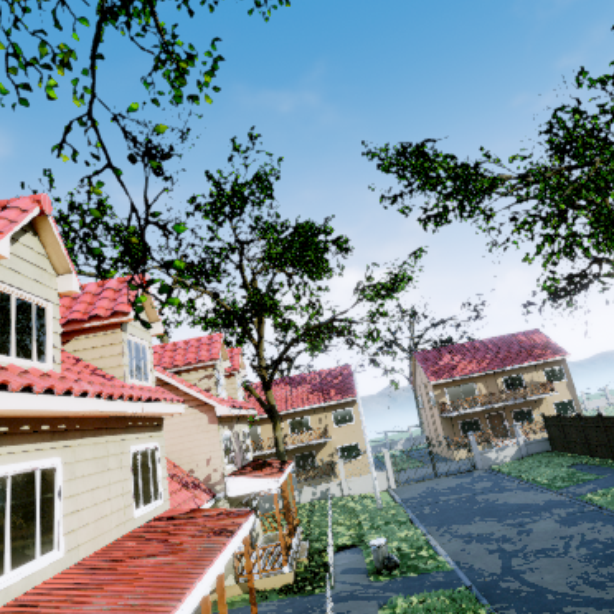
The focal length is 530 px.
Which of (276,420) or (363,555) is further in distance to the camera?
(276,420)

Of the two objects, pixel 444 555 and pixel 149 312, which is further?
pixel 444 555

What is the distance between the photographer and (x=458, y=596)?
52.9 feet

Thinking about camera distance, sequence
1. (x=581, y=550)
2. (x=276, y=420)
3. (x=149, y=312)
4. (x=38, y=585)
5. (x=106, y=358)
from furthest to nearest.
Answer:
(x=276, y=420)
(x=581, y=550)
(x=149, y=312)
(x=106, y=358)
(x=38, y=585)

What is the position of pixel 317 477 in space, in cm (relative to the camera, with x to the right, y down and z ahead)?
(113, 1422, 4745)

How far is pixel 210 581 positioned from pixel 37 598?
8.45 ft

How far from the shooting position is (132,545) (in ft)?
33.4

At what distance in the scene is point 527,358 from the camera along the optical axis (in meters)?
49.4

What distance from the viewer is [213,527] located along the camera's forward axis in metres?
11.8

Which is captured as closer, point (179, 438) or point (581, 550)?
point (581, 550)

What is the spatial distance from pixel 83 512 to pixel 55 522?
33.8 inches

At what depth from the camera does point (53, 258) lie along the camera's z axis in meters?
9.25

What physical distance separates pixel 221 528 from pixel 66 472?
377cm

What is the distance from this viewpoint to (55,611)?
6936mm

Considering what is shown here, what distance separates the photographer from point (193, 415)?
2143 cm

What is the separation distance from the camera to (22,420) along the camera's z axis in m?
7.96

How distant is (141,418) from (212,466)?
890 centimetres

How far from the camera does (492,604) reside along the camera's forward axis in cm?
1508

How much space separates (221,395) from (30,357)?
49.3 feet

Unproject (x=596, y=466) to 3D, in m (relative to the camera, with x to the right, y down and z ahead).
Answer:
(16.30, 8.73, 29.95)

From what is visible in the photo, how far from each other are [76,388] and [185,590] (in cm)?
330

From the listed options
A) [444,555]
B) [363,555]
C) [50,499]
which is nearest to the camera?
[50,499]

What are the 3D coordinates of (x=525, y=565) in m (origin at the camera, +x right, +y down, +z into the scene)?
(6.95, 7.98, 17.39)
